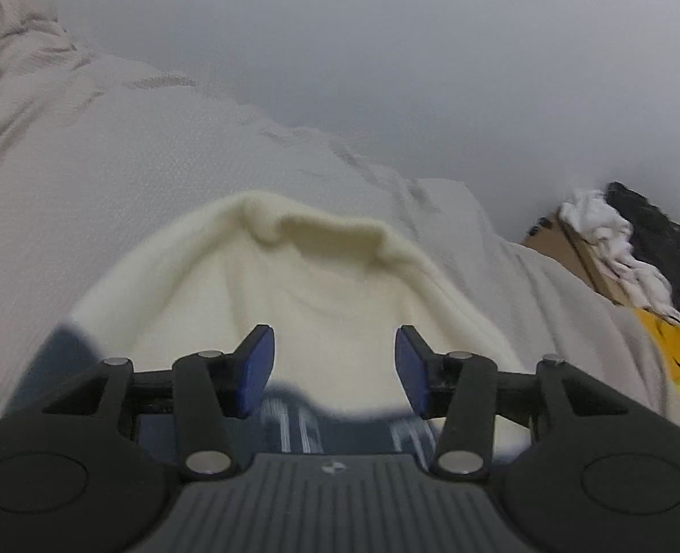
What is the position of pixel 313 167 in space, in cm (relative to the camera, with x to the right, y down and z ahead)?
(-3.7, -15.1, 58.7)

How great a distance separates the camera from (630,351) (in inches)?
21.54

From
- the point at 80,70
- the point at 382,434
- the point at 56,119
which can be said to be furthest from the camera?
the point at 80,70

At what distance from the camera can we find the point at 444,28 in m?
0.865

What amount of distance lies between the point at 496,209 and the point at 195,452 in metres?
1.167

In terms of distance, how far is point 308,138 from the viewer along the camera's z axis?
0.647m

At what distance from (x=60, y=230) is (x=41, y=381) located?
0.516 ft

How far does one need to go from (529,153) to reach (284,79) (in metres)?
0.661

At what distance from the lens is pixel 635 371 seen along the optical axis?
510mm

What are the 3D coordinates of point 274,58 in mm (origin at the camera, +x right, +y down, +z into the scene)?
(-168, -543, 972)

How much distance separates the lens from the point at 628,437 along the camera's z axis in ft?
0.198

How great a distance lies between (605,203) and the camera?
93.0 cm

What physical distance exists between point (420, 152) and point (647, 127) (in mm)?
650

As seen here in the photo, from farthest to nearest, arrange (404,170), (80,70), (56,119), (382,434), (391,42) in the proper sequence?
(404,170)
(391,42)
(80,70)
(56,119)
(382,434)

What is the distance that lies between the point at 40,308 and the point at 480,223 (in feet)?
1.917

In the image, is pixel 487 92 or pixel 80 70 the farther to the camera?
pixel 487 92

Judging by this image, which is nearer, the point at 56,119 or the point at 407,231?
the point at 56,119

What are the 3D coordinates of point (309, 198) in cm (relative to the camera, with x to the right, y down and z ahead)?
(-3.8, -9.6, 52.7)

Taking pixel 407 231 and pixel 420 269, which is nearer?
pixel 420 269

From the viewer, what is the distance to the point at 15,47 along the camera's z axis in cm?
42.6

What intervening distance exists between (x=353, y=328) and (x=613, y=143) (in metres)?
0.984

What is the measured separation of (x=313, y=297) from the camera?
0.389 metres

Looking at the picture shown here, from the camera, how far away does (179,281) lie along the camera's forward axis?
1.072 feet
